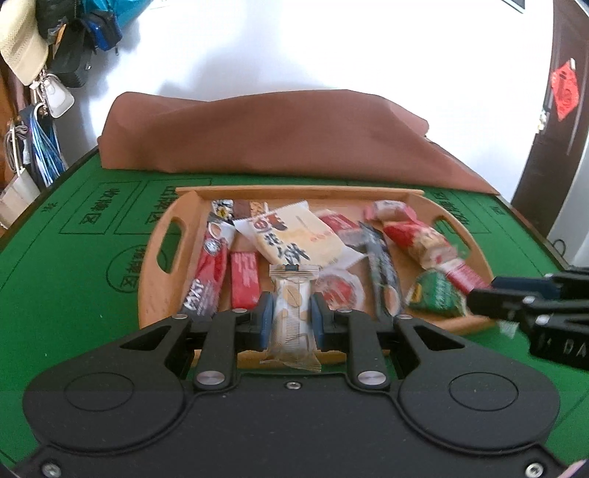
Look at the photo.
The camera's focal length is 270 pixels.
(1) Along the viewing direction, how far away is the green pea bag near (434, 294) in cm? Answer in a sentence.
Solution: The green pea bag near (434, 294) is at a depth of 23.6 centimetres.
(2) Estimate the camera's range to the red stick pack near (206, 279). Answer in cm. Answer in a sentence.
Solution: The estimated depth of the red stick pack near (206, 279) from the camera is 23.9 centimetres.
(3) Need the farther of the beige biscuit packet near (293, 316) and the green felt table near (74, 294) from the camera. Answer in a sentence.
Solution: Seen from the camera, of the beige biscuit packet near (293, 316) and the green felt table near (74, 294) the further one is the green felt table.
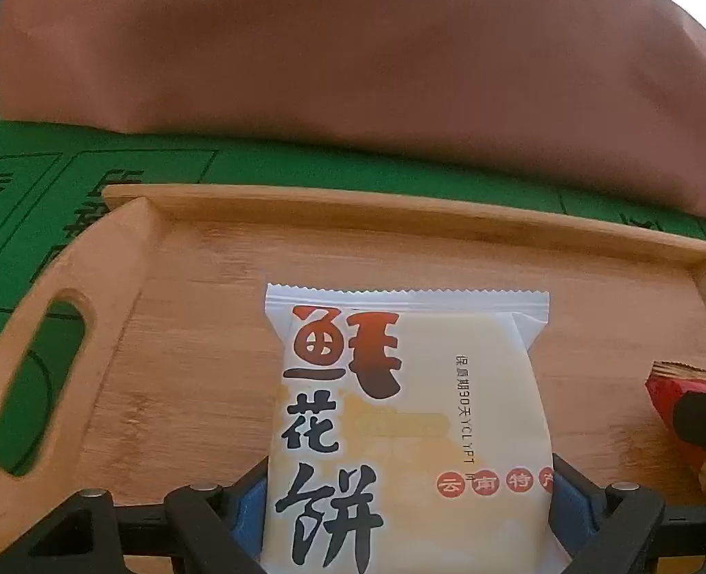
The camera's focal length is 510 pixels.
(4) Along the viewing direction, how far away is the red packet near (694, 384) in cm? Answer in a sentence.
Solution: The red packet near (694, 384) is at a depth of 16.4 centimetres.
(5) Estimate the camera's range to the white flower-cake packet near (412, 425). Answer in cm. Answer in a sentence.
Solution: The estimated depth of the white flower-cake packet near (412, 425) from the camera is 12.9 centimetres.
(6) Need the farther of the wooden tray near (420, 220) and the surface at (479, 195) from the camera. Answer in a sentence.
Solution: Seen from the camera, of the wooden tray near (420, 220) and the surface at (479, 195) the further one is the surface at (479, 195).
